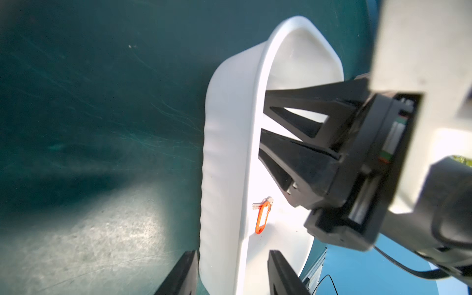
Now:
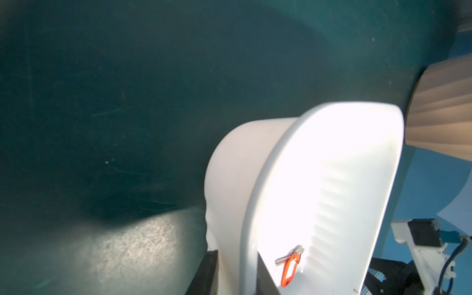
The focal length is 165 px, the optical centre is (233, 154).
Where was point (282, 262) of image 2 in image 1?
[257, 208]
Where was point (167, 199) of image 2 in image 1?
[173, 105]
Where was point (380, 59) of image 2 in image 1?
hidden
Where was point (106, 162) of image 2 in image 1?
[129, 46]
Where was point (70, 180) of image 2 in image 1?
[98, 49]
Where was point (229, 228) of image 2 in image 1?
[237, 101]
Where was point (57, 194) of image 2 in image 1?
[84, 57]
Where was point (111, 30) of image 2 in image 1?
out of view
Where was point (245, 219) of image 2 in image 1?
[255, 75]
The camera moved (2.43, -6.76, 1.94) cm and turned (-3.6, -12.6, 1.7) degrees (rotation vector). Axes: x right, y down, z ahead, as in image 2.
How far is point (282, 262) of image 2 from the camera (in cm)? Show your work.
Same point in image 1: (257, 208)
Lens distortion: small, but non-square pixels can throw off triangulation
Depth by eye: about 19.2 cm
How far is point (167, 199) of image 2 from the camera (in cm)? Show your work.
Same point in image 1: (173, 105)
Lens distortion: small
Without the rotation = (173, 105) rotated by (3.6, 12.6, -1.7) degrees = (209, 98)
Shift in y = 98 - 199 = -101 px
Pixels from centre = 98 - 154 = -56 px
Depth = (focal length * move down - pixels from centre * move ahead) / shift = (165 * (-6.76) - (-56) * 1.94) / (-101) = (-1115.4 - (-108.64)) / (-101) = -1006.76 / (-101) = 10.0 cm
